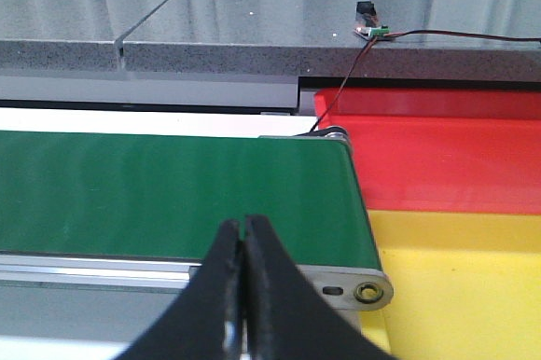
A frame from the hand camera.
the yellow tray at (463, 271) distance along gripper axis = 0.19 m
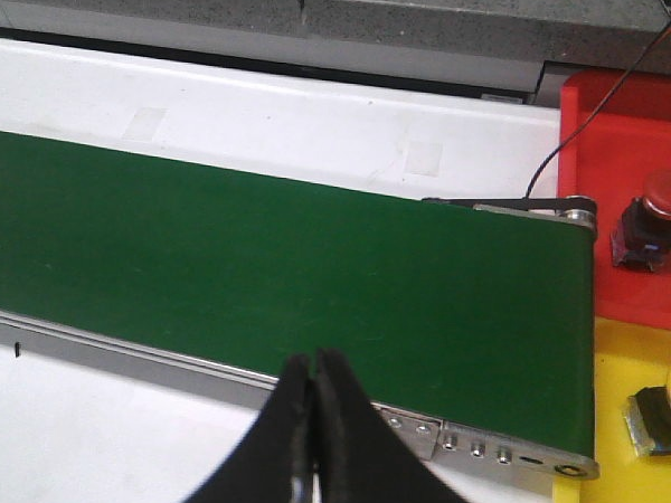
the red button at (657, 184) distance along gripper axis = 0.26 m
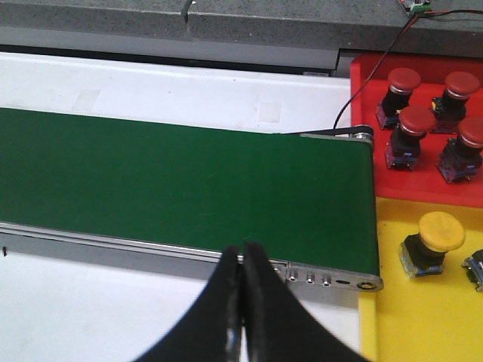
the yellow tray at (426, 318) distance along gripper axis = 0.19 m
